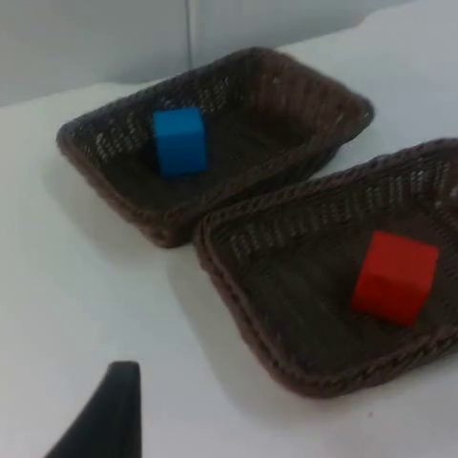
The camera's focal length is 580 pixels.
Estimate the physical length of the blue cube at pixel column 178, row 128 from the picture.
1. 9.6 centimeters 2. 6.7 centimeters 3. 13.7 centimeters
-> 2
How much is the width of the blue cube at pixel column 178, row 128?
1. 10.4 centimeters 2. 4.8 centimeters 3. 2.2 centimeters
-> 2
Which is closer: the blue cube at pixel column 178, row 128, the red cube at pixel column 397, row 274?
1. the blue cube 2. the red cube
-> 2
